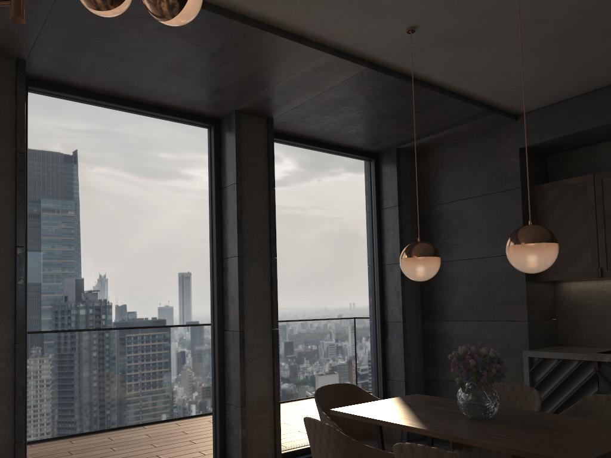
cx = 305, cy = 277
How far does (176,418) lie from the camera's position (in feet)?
13.6

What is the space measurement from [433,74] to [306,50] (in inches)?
41.6

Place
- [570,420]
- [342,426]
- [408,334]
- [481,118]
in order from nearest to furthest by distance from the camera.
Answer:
1. [570,420]
2. [342,426]
3. [481,118]
4. [408,334]

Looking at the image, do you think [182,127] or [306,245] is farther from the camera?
[306,245]

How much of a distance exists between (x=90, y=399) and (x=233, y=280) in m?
1.37

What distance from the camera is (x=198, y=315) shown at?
4.31m

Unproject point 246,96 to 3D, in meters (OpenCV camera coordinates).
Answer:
(-0.45, -1.39, 4.04)

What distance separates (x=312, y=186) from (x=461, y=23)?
225cm

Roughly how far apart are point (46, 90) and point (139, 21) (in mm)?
1145

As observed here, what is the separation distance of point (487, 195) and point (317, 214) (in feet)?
5.31

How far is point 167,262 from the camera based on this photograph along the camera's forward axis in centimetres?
418

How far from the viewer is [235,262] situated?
425cm

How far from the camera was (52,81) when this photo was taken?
3.69 meters

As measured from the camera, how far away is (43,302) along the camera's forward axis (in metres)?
3.62

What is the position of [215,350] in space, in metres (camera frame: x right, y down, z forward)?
(-0.75, 0.61, 4.39)

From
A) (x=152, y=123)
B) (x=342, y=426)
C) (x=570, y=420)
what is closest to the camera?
(x=570, y=420)

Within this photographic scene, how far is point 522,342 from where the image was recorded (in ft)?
15.4

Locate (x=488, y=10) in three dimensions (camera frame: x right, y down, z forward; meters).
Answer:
(1.06, -1.54, 3.03)

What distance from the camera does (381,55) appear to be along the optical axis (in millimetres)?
3539

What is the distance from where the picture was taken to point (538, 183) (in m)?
4.91

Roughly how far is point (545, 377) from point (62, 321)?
150 inches

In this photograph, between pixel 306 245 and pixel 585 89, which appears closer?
pixel 585 89

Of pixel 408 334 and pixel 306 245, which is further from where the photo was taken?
pixel 408 334
